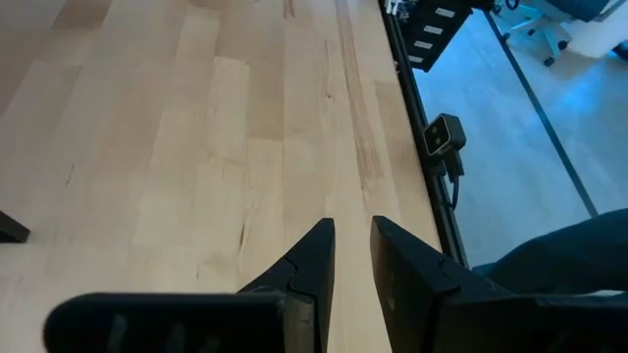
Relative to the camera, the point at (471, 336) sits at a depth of 1.8 inches.
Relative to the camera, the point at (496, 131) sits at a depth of 93.9 inches.
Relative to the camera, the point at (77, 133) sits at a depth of 12.8 inches.
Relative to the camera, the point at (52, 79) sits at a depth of 13.6 inches.
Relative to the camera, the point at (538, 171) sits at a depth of 90.2 inches.
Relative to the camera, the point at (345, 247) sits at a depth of 13.8 inches.
